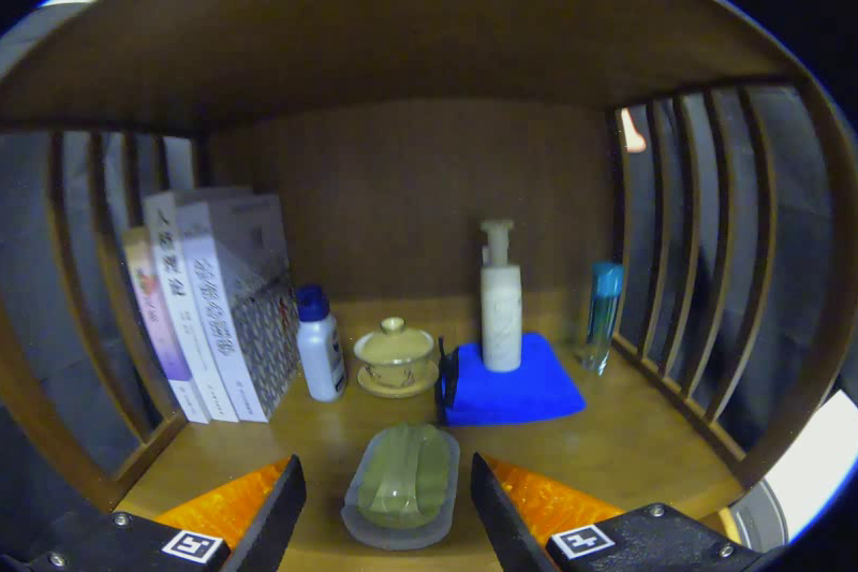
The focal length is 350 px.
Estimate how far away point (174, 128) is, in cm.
28.9
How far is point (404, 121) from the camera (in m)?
0.35
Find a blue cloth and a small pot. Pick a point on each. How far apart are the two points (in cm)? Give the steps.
Blue cloth: pixel (523, 395), depth ≈ 30.9 cm
Small pot: pixel (395, 350), depth ≈ 33.8 cm
Offset across the image ≈ 13.2 cm
Depth offset = 33.8 − 30.9 = 2.9 cm
Distance = √(offset across the image² + depth offset²) = √(13.2² + 2.9²) = 13.5 cm
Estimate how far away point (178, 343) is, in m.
0.29
